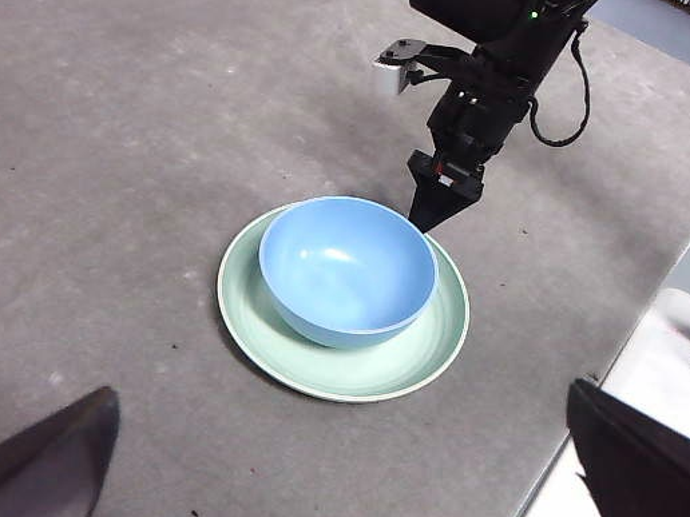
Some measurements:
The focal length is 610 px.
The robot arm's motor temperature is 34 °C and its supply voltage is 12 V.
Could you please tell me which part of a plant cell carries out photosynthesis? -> Photosynthesis takes place in the chloroplasts.
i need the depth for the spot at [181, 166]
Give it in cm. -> 58.0
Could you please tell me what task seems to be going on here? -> Handling stacked dishes with a robot arm
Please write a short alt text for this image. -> A black robot arm reaches beside a blue bowl resting on a pale green plate on a grey surface.
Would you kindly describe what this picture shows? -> The picture shows a blue bowl sitting on a pale green plate on a grey surface, with a black robot arm next to it and dark gripper parts at the lower edges.
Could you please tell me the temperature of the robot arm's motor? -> The robot arm's motor temperature is 34 °C.
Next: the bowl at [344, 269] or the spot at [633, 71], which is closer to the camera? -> bowl at [344, 269]
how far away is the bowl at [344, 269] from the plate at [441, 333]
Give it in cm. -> 9.9
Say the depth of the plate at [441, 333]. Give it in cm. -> 49.0
